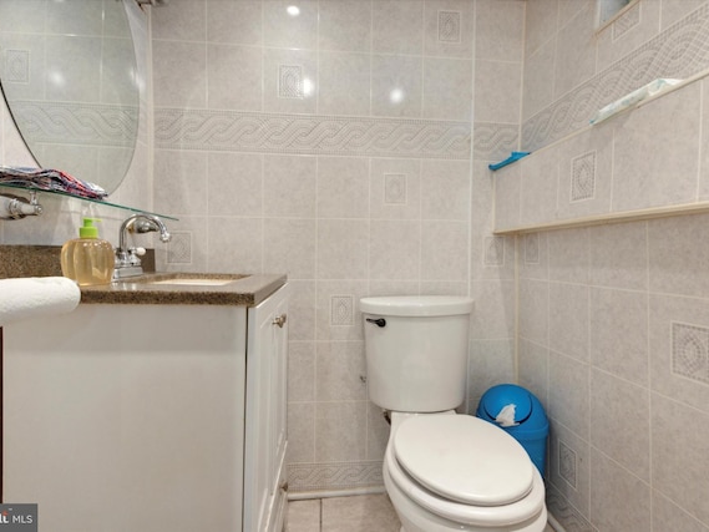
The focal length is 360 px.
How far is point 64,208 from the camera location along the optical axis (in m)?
0.91

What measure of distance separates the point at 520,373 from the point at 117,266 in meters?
1.52

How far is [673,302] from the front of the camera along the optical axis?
0.88 metres

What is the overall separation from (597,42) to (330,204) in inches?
40.3

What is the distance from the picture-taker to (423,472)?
2.78 feet

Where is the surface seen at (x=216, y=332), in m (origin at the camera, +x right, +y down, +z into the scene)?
(-0.26, 0.13, 0.68)

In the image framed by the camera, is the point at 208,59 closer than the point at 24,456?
No

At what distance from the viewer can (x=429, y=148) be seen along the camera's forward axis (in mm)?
1486

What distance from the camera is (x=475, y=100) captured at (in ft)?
4.93

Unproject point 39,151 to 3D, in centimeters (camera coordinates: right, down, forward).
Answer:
(-76, -28, 85)

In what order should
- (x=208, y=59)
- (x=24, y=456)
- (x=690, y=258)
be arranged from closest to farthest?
1. (x=24, y=456)
2. (x=690, y=258)
3. (x=208, y=59)

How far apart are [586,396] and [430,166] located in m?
0.99

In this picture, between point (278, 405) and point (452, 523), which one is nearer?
point (452, 523)

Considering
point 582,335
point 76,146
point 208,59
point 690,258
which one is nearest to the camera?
point 690,258

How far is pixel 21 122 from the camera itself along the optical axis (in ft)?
2.63

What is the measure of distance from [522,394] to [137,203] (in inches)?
61.3

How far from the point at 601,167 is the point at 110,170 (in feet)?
4.78

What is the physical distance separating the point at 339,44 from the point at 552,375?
150 cm

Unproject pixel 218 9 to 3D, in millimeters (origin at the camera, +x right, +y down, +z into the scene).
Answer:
(-524, -990, 1377)

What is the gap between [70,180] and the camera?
791 millimetres

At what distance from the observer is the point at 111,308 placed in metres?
0.67

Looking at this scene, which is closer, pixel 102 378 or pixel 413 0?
pixel 102 378

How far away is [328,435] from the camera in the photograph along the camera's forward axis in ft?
4.80
